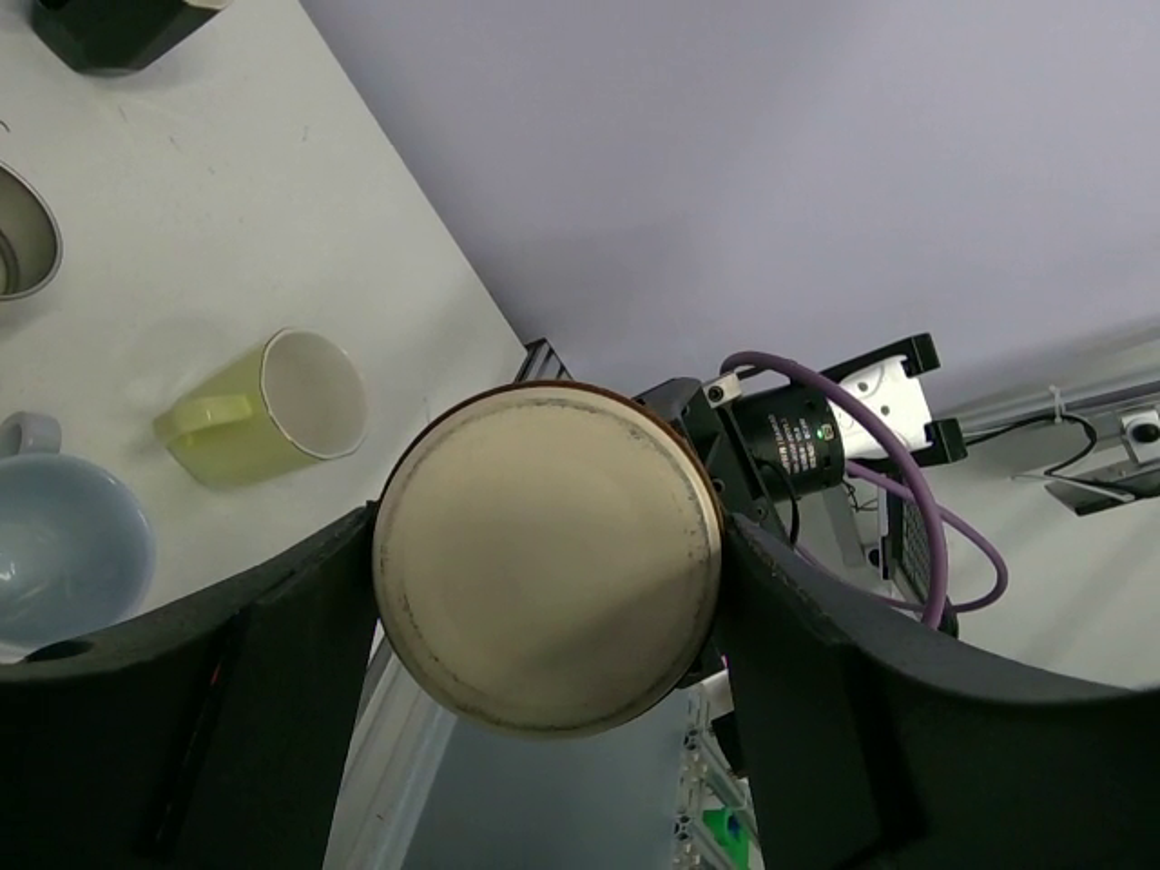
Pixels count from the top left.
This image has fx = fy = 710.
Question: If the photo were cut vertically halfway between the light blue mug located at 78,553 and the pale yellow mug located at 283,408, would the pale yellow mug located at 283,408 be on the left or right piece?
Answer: right

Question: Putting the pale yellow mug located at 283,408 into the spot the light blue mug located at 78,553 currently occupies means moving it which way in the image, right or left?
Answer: left

